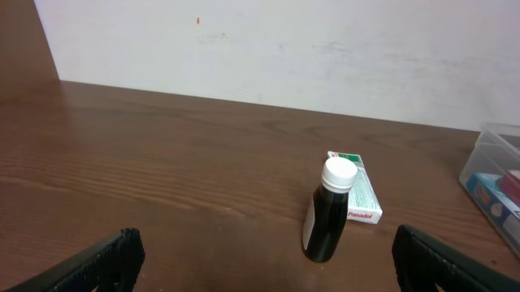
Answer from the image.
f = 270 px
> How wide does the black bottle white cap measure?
2.9 centimeters.
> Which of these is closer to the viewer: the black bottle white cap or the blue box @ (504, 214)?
The black bottle white cap.
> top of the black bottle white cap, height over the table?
11.3 centimeters.
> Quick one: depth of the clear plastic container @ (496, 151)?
35.4 centimeters.
